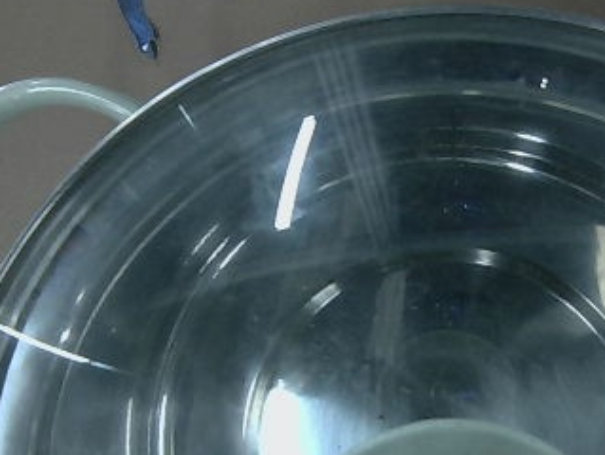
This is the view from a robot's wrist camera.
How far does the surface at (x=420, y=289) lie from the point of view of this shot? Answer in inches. From the viewpoint of this photo, the surface at (x=420, y=289) is 10.7 inches away.
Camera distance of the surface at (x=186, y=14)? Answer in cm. The surface at (x=186, y=14) sits 33.9 centimetres from the camera.
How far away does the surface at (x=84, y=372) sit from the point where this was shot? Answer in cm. The surface at (x=84, y=372) appears at a camera distance of 22.7 centimetres.
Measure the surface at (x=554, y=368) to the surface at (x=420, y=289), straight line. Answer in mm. The 3D distance between the surface at (x=554, y=368) and the surface at (x=420, y=289) comes to 50 millimetres.
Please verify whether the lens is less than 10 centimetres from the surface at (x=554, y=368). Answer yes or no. No.
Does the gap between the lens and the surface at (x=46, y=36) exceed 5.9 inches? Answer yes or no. Yes.
